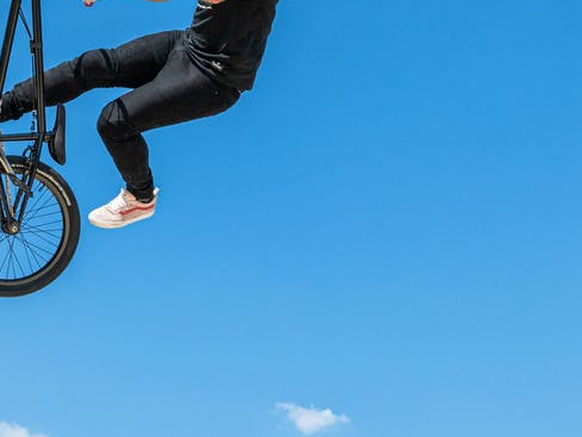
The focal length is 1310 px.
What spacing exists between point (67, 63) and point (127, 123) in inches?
21.3

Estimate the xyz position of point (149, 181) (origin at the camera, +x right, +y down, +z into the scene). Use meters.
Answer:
(-0.77, -0.20, 7.13)

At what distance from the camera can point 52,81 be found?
268 inches

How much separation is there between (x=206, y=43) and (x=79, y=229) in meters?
1.40

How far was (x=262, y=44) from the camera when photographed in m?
6.68

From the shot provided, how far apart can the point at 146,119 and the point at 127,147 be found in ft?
0.92

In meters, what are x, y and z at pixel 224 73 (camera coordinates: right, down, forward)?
(-0.34, -0.73, 6.59)

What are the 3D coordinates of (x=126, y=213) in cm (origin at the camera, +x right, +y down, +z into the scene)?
(-90, -3, 717)

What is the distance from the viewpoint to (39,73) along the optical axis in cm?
671

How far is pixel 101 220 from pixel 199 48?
119cm

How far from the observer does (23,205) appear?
7.06 m

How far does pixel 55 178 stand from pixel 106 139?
21.5 inches

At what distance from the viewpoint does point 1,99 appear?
22.2 ft

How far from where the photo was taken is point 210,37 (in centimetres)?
658

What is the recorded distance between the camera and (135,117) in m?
6.60

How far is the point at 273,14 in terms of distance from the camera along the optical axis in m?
6.63

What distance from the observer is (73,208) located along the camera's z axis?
23.8ft

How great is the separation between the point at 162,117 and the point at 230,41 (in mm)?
517
